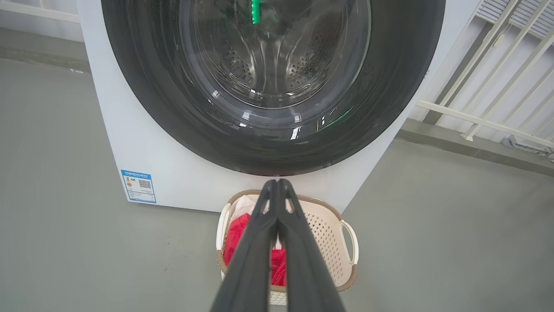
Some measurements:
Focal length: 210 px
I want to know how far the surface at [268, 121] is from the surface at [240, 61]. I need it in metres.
0.125 metres
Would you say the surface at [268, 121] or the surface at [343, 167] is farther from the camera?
the surface at [343, 167]
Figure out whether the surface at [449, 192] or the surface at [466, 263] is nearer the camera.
the surface at [466, 263]
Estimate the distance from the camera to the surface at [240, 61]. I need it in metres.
0.388 metres
